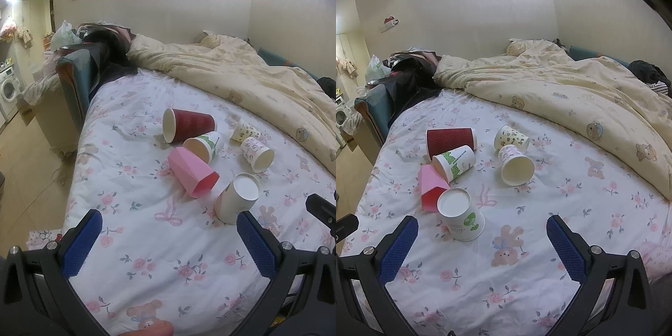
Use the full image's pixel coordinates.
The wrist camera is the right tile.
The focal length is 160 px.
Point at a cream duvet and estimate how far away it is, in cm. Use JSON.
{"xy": [592, 98], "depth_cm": 41.8}
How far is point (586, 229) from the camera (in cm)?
22.1
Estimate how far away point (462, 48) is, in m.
1.252
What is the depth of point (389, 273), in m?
0.063
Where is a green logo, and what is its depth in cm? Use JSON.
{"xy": [470, 219], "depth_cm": 23.2}
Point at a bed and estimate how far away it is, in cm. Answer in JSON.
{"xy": [579, 206], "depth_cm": 25.7}
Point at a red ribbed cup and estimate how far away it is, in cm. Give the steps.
Pixel: (449, 141)
Opposite edges: (426, 145), (476, 139)
Apparent size = sqrt((476 - 426)^2 + (145 - 139)^2) = 50 px
Actual size ≈ 12.7 cm
Distance = focal length * actual size / apparent size = 160 * 12.7 / 50 = 40.6 cm
